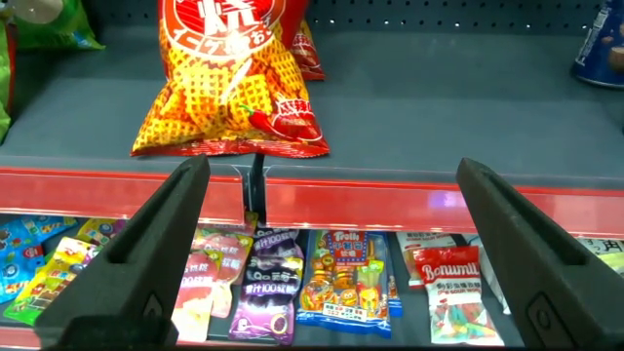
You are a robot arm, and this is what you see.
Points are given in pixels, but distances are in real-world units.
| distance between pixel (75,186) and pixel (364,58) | 33.2 cm |
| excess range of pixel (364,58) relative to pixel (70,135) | 11.6 cm |
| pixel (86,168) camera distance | 25.4 cm |
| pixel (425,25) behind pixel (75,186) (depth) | 20.4 cm |
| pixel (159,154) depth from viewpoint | 25.7 cm |
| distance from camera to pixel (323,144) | 25.0 cm |
